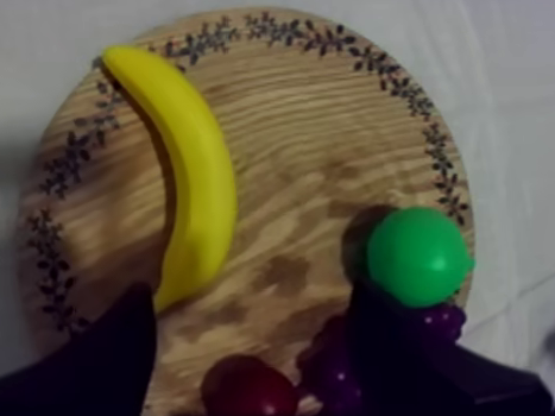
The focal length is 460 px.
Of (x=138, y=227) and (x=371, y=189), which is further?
(x=371, y=189)

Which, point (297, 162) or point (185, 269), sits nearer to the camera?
point (185, 269)

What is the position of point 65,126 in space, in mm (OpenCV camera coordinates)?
(-121, -47, 242)

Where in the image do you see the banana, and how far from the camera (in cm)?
(196, 188), 24.4 cm

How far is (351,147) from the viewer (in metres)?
0.322

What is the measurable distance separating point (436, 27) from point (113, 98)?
0.278 metres

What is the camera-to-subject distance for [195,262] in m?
0.252

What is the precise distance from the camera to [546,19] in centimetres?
43.2

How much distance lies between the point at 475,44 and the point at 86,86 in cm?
33.7

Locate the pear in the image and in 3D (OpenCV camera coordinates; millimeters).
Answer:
(418, 258), at (87, 31, 274)

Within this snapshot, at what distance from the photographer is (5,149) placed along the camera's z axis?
0.241m

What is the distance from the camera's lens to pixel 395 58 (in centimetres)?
34.4

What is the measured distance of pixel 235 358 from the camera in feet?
0.956

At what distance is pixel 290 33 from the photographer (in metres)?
0.298

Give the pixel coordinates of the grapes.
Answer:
(336, 364)

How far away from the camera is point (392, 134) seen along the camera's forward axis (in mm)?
333

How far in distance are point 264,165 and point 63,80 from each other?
0.460 feet

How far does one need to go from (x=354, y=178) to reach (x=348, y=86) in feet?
0.218

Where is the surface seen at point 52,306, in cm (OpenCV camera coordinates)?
(-13.1, 5.8, 24.2)

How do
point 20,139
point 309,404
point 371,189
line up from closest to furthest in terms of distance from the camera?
point 20,139, point 309,404, point 371,189
